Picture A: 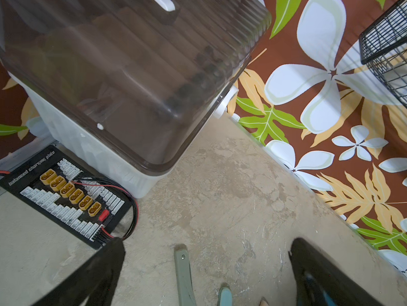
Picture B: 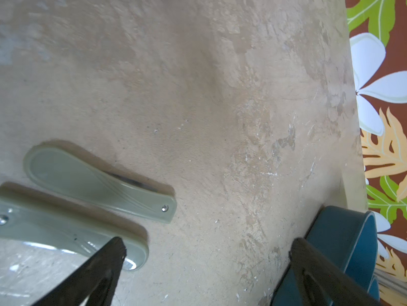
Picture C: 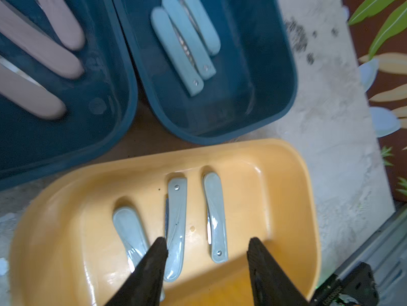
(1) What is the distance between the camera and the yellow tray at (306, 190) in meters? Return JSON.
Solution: {"value_m": 0.184}
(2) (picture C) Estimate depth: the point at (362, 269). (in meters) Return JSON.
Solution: {"value_m": 0.286}
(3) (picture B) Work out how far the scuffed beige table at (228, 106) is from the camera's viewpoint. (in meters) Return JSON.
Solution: {"value_m": 0.176}
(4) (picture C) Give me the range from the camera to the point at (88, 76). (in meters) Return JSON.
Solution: {"value_m": 0.171}
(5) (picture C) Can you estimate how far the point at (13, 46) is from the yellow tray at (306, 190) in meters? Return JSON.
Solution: {"value_m": 0.309}
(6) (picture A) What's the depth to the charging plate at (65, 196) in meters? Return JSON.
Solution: {"value_m": 0.227}
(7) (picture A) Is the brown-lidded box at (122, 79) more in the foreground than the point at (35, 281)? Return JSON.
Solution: {"value": true}
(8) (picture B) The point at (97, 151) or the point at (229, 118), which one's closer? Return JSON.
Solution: {"value": "point at (97, 151)"}
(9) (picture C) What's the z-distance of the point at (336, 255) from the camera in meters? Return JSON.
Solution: {"value_m": 0.286}
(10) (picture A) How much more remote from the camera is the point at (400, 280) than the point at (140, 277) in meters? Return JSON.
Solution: {"value_m": 0.268}
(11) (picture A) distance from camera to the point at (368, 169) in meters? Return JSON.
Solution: {"value_m": 0.415}
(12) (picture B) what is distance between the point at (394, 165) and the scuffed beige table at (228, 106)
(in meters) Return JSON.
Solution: {"value_m": 0.529}
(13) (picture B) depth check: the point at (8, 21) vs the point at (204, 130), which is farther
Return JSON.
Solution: {"value": "point at (204, 130)"}
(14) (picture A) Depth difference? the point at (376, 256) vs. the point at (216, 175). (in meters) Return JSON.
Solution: {"value_m": 0.133}
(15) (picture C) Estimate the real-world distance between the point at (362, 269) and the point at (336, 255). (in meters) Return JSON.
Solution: {"value_m": 0.051}
